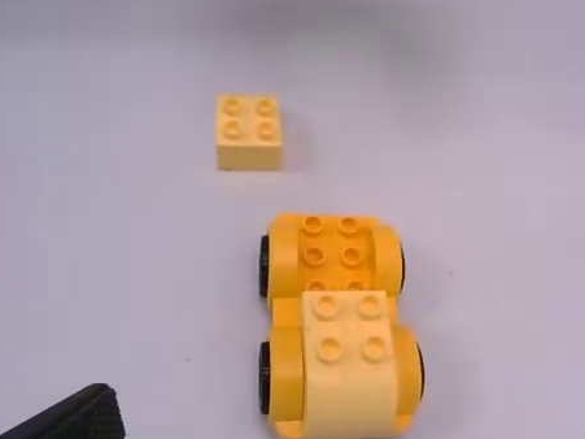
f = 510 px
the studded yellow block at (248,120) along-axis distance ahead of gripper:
182 mm
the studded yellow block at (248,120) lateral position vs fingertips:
left: 58 mm
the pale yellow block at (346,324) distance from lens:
181 mm
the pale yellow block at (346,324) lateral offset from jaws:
left: 6 mm
